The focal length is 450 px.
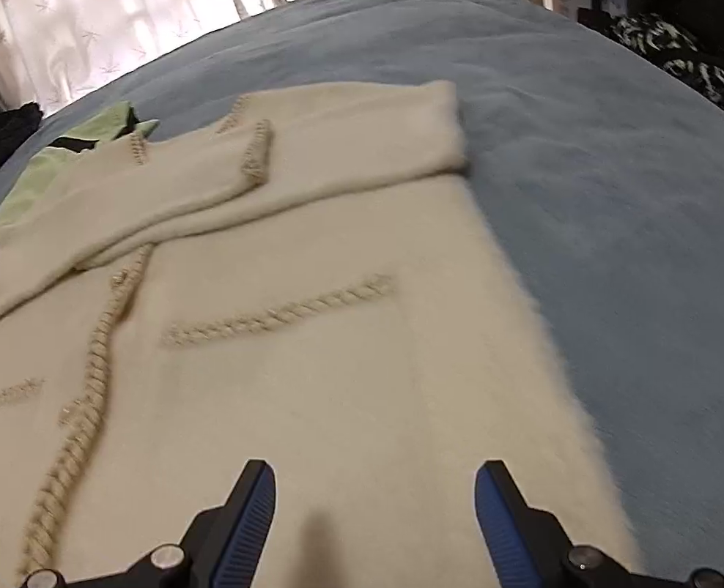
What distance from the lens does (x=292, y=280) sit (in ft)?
0.886

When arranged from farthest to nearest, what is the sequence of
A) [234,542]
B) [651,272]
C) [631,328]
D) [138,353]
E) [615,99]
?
1. [615,99]
2. [138,353]
3. [651,272]
4. [631,328]
5. [234,542]

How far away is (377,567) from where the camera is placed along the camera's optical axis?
5.09 inches

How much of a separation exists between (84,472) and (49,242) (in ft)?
1.192

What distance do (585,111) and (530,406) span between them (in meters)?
0.338

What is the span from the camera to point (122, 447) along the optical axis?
202 mm

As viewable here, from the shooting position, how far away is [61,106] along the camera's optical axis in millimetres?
1228

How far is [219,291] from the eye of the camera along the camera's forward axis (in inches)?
11.09

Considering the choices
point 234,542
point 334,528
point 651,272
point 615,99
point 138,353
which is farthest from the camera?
point 615,99

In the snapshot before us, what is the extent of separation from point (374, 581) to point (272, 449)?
0.075m

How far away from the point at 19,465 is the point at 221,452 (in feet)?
0.514

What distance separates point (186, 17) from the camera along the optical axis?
1176mm

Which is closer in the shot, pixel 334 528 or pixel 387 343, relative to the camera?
pixel 334 528

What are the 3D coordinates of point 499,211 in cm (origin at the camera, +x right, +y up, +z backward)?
(8.9, 5.6, -28.2)

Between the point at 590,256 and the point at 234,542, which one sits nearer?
the point at 234,542

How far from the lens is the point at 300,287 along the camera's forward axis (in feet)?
0.862

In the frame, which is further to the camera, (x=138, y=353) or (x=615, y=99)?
(x=615, y=99)

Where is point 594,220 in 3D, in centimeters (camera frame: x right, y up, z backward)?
(14.5, 5.0, -25.4)

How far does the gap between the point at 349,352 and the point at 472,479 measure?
3.49 inches

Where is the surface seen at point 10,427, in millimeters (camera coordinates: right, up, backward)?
(-252, -84, -237)

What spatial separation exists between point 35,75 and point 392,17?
1274mm

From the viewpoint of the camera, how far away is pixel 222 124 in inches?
20.49

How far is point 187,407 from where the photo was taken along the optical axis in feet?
0.698
